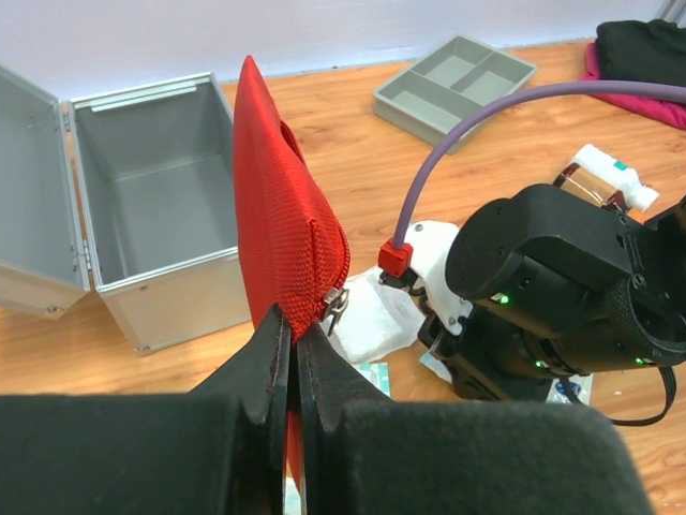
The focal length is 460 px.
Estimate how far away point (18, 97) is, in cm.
45.4
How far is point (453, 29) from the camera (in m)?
0.757
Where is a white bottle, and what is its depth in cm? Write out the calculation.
Pixel: (620, 176)
Endpoints: (581, 148), (651, 203)
Apparent size = √((651 - 581)² + (203 - 148)²) = 89 px
True size ≈ 10.0 cm
Distance = focal length × true size / apparent size = 460 × 10.0 / 89 = 51.7 cm
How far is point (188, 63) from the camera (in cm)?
69.8
